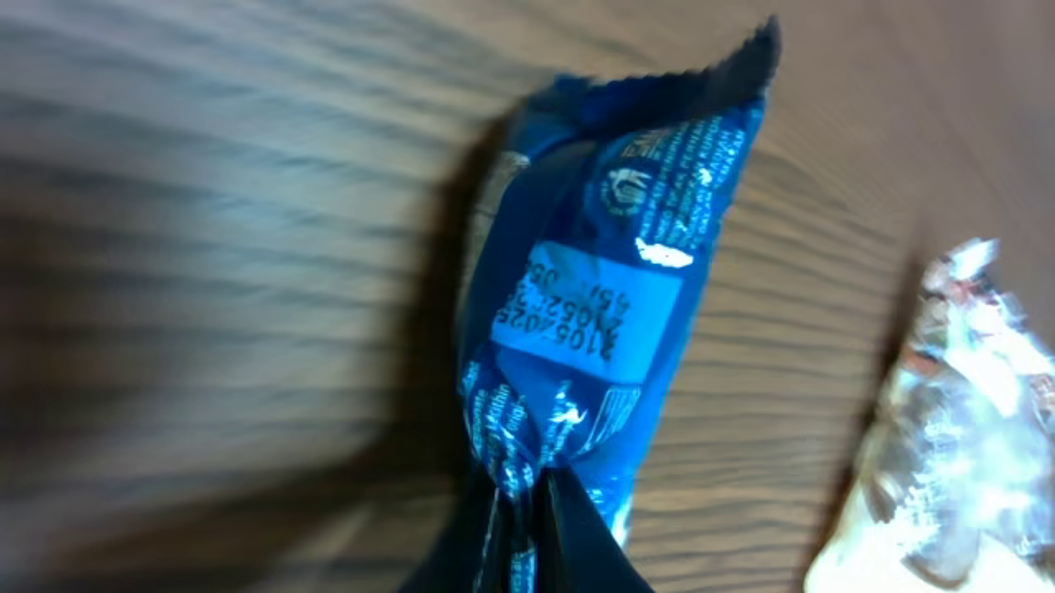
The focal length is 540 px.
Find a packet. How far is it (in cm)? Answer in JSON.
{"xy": [605, 198], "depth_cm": 8.3}
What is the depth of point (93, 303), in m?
0.077
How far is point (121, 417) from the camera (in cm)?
8.0
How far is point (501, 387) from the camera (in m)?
0.083
